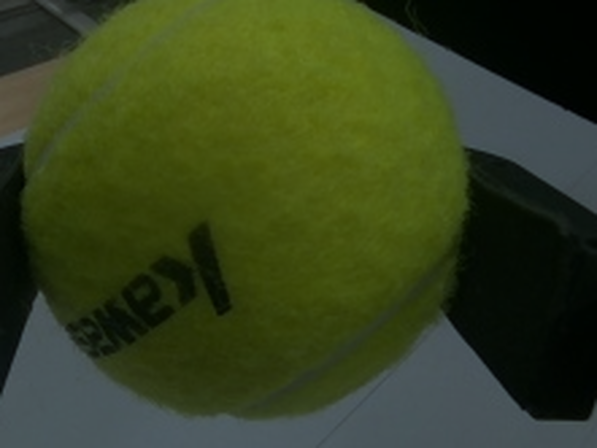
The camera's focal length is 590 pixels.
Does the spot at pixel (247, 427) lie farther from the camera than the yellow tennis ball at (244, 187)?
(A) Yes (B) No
(A) Yes
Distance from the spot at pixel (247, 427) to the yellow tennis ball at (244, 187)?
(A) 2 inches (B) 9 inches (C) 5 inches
(B) 9 inches
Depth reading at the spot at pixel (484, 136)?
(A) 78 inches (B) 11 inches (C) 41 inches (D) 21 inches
(D) 21 inches
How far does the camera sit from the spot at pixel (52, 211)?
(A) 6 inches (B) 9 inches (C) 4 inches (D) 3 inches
(D) 3 inches
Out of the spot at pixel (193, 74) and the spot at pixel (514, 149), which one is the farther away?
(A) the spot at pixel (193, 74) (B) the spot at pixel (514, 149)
(B) the spot at pixel (514, 149)
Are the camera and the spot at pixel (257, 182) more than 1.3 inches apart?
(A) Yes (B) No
(A) Yes
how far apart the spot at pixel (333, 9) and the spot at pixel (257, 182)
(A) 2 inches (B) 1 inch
(B) 1 inch
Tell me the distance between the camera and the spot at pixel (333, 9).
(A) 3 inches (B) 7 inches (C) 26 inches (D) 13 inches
(A) 3 inches
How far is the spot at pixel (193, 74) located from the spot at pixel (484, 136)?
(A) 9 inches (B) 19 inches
(B) 19 inches
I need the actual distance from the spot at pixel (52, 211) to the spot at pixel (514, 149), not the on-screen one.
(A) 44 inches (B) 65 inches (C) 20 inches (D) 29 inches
(C) 20 inches
